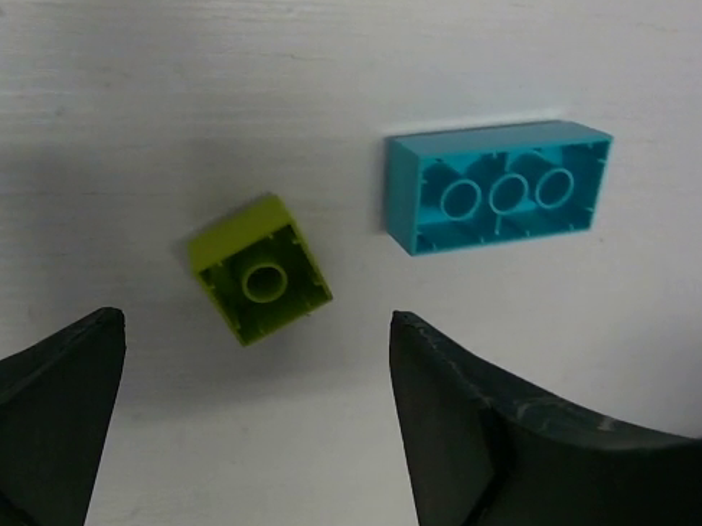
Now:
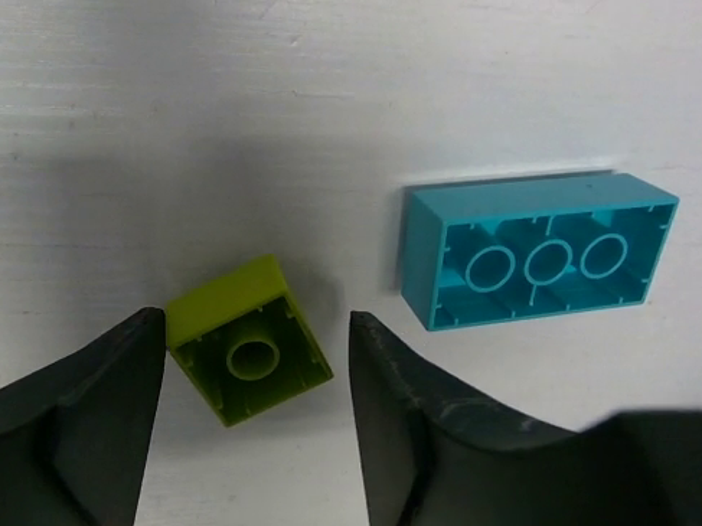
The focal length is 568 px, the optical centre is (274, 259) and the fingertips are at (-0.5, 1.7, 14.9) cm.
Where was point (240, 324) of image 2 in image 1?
[253, 252]
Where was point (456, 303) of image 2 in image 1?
[433, 230]
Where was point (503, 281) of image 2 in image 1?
[472, 211]
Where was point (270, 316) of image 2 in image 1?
[278, 244]
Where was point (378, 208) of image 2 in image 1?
[363, 156]
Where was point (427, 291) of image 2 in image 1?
[408, 221]
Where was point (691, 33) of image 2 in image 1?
[616, 1]
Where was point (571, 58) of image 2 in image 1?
[519, 23]
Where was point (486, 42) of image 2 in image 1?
[449, 10]
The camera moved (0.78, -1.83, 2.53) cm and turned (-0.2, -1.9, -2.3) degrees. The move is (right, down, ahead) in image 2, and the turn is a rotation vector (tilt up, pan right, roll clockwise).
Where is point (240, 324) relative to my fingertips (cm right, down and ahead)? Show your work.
Same point in image 1: (253, 252)
Lens distortion: small
With the camera's turn undone = (253, 252) rotated by (0.2, 1.9, 2.3) degrees = (272, 250)
Shift in y = 250 - 324 = -74 px
Pixels from centre = 250 - 259 = -9 px
Depth = (focal length * move down - pixels from centre * move ahead) / shift = (568 * (-1.83) - (-9) * 2.53) / (-74) = (-1039.44 - (-22.77)) / (-74) = -1016.67 / (-74) = 13.7 cm
Right of the camera = (x - centre x) * depth / focal length = (240 - 274) * 13.7 / 568 = -0.8 cm
Down from the camera = (y - centre y) * depth / focal length = (324 - 259) * 13.7 / 568 = 1.6 cm
From the fingertips = (right, down, depth) - fingertips = (-0.8, 1.6, 13.7) - (-0.5, 1.7, 14.9) = (-0.3, -0.1, -1.2) cm
If I closed now, would that point be between the fingertips? yes
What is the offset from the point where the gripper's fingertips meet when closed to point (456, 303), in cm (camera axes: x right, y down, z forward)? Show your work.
Same point in image 1: (433, 230)
Lens distortion: small
With the camera's turn undone = (433, 230) rotated by (0.2, 1.9, 2.3) degrees = (455, 235)
Shift in y = 235 - 303 = -68 px
Pixels from centre = 235 - 259 = -24 px
Depth = (focal length * move down - pixels from centre * move ahead) / shift = (568 * (-1.83) - (-24) * 2.53) / (-68) = (-1039.44 - (-60.72)) / (-68) = -978.72 / (-68) = 14.4 cm
Right of the camera = (x - centre x) * depth / focal length = (456 - 274) * 14.4 / 568 = 4.6 cm
Down from the camera = (y - centre y) * depth / focal length = (303 - 259) * 14.4 / 568 = 1.1 cm
From the fingertips = (right, down, depth) - fingertips = (4.6, 1.1, 14.4) - (-0.5, 1.7, 14.9) = (5.1, -0.6, -0.5) cm
If I closed now, would that point be between the fingertips? no
